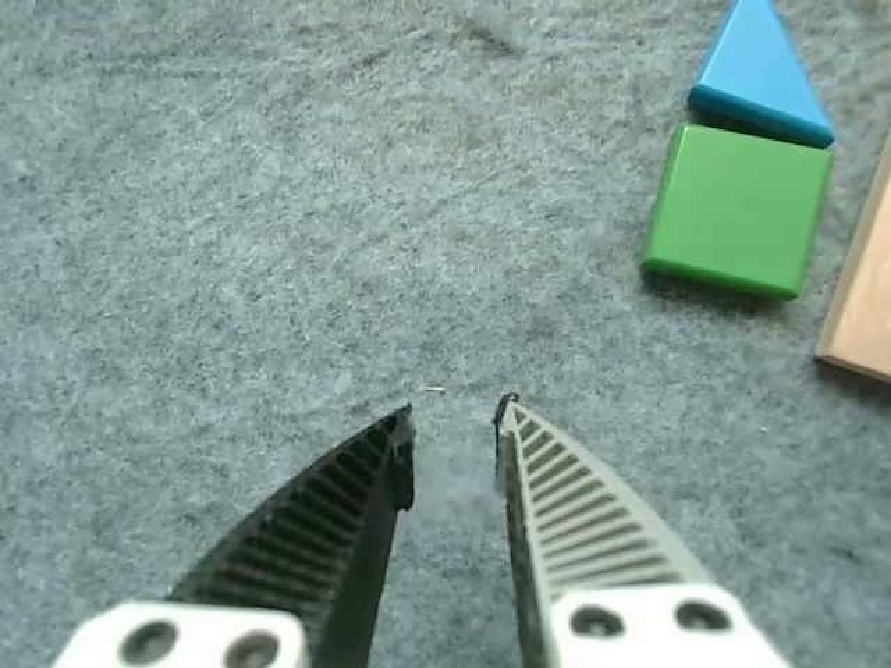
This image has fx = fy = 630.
Q1. Which side edge of the frame is the green square located at (738, 205) closest to: right or left?
A1. right

Q2. Would turning the camera right swing it away from or toward the green square located at (738, 205)?
A2. toward

